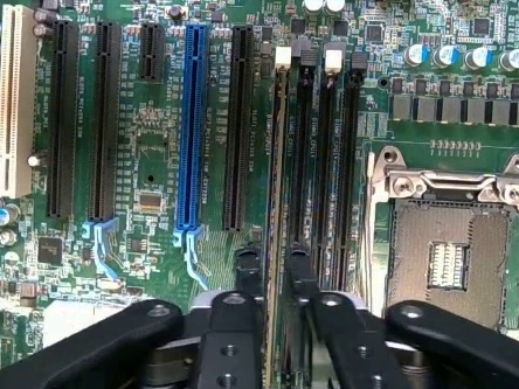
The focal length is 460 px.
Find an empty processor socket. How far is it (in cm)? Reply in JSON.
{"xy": [445, 258], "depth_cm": 20.1}
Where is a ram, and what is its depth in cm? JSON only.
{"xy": [275, 188], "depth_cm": 19.4}
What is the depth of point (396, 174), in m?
0.20
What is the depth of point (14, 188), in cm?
20.3
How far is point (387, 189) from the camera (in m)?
0.20
